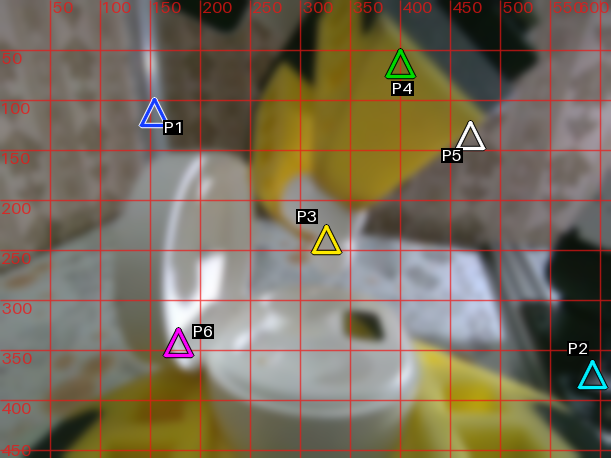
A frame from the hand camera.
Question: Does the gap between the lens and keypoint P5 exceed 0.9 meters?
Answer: No

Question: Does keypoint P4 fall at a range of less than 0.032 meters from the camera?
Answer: No

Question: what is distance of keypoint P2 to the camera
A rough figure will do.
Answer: 0.40 meters

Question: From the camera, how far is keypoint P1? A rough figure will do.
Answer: 0.79 meters

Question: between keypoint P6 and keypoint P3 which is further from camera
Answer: Keypoint P3

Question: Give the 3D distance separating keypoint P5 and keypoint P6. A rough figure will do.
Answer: 0.70 meters

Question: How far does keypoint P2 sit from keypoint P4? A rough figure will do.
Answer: 0.47 meters

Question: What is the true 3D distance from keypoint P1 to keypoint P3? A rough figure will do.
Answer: 0.81 meters

